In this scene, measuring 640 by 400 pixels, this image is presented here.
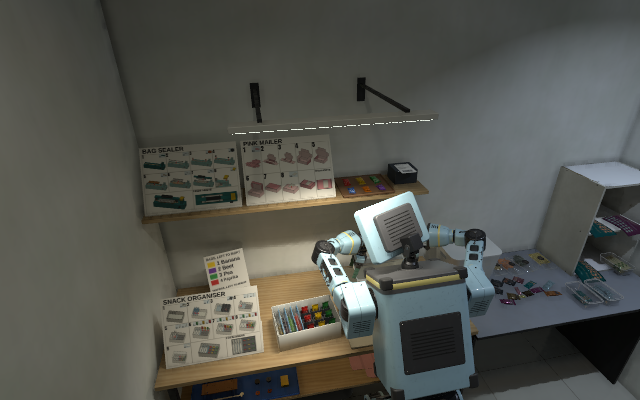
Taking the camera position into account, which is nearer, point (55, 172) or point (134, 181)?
point (55, 172)

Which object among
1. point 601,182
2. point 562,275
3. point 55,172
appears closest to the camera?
point 55,172

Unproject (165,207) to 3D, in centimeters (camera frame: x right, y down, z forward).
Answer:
(-68.4, 3.3, 158.4)

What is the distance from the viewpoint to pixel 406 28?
1.62 metres

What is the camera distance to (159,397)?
5.159ft

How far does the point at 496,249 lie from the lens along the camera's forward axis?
207.1cm

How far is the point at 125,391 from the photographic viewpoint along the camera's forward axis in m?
1.24

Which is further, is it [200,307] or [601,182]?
[601,182]

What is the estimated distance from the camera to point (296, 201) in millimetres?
1676

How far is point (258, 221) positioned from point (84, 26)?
3.630 feet

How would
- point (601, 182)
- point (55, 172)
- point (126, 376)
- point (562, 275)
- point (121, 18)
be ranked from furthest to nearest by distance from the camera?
1. point (562, 275)
2. point (601, 182)
3. point (121, 18)
4. point (126, 376)
5. point (55, 172)

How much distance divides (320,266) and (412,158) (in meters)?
0.79

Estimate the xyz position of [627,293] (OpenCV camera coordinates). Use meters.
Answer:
(1.730, 0.526, 2.012)

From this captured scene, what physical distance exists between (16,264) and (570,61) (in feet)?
7.83

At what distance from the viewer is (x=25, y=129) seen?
846mm

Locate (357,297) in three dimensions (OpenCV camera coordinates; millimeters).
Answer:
(142, 370, 1357)

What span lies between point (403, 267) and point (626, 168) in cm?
166.1

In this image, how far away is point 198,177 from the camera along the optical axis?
5.291 ft

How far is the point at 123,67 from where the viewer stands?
1.48 metres

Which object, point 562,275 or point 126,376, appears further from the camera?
point 562,275

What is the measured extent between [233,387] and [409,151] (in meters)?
1.53

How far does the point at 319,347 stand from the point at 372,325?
395 millimetres

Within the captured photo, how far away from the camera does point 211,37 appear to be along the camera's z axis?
58.85 inches
